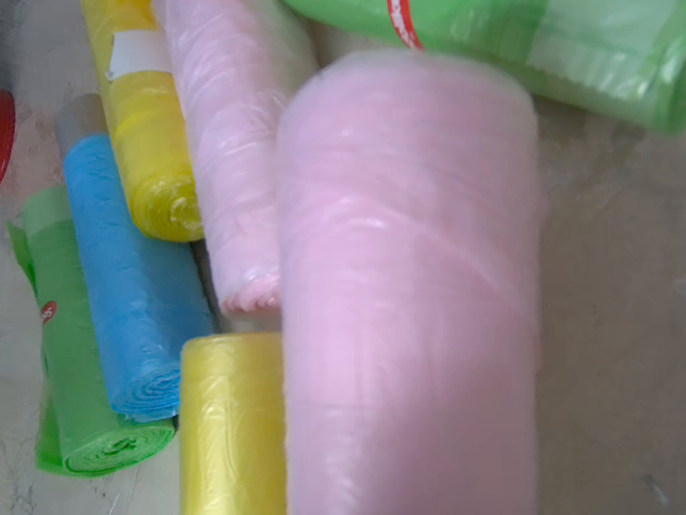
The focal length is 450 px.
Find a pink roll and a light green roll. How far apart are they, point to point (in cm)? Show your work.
Pink roll: at (410, 175), depth ≈ 7.6 cm
Light green roll: at (91, 442), depth ≈ 19.6 cm
Gap across the image ≈ 16.0 cm
Depth gap = 19.6 − 7.6 = 12.0 cm
Distance = √(gap across the image² + depth gap²) = √(16.0² + 12.0²) = 20.0 cm
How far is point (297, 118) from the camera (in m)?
0.082
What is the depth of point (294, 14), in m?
0.172
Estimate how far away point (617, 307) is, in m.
0.123
